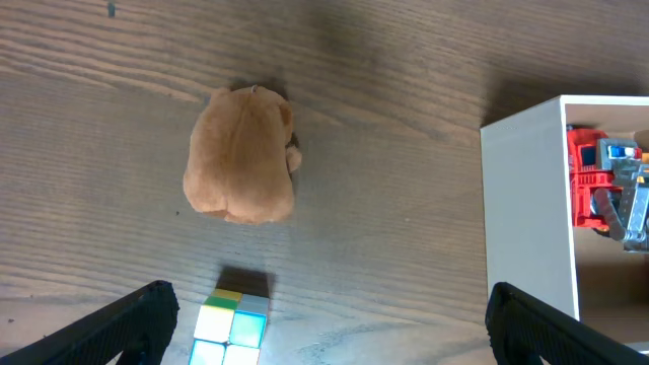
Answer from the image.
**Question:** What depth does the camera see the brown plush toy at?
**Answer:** approximately 22.8 cm

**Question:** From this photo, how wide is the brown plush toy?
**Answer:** approximately 9.2 cm

